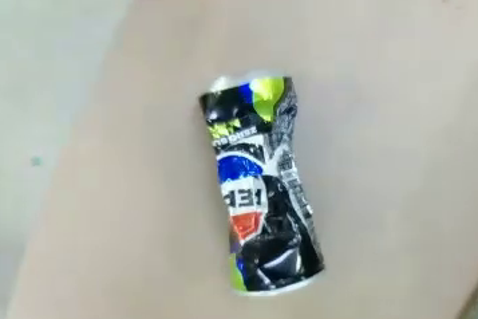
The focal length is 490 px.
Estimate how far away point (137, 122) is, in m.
0.279
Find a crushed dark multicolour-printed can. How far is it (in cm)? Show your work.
Pixel: (260, 188)
Edges: (244, 77), (280, 291)
Span in the image = √((280 - 244)² + (291 - 77)²) = 217 px
True span ≈ 10.7 cm
Distance = focal length × true span / span in the image = 490 × 10.7 / 217 = 24.2 cm
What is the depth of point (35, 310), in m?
0.292
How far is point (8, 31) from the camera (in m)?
1.098
